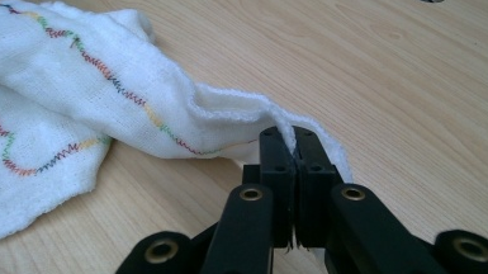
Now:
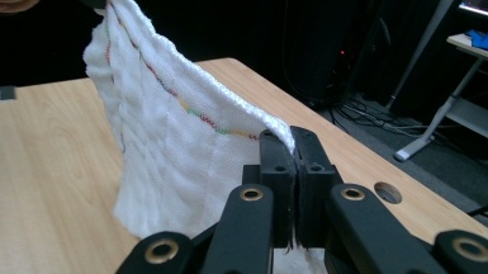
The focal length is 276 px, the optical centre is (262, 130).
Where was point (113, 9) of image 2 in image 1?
moved
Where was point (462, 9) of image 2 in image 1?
out of view
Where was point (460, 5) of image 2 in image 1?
out of view
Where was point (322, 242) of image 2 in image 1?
on the gripper
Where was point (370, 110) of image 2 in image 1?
out of view
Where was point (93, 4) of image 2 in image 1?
moved
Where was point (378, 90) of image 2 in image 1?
out of view
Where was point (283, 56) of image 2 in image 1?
out of view
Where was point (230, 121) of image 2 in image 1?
moved
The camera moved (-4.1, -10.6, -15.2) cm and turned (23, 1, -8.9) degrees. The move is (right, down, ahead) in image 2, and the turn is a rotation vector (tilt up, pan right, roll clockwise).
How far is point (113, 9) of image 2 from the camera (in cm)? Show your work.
In image 1: it moved, so can't triangulate
Estimated depth ≈ 20.4 cm
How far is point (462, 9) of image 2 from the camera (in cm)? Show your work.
In image 1: out of view, so can't triangulate
Estimated depth ≈ 170.3 cm
